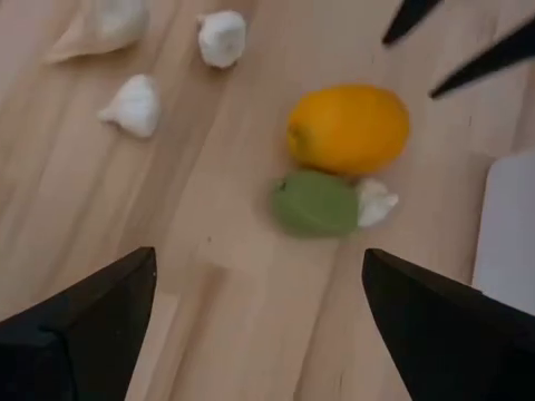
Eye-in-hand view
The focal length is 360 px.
> Compute the real length of the green fruit near x=313, y=199.
(A) 2.1 in (B) 3.5 in (C) 1.3 in
A
> For a two-finger grasp, how wide is the yellow fruit near x=348, y=124?
(A) 2.1 in (B) 4.2 in (C) 1.1 in (D) 0.5 in
A
> What's the physical length of the yellow fruit near x=348, y=124?
(A) 6.3 in (B) 3.0 in
B
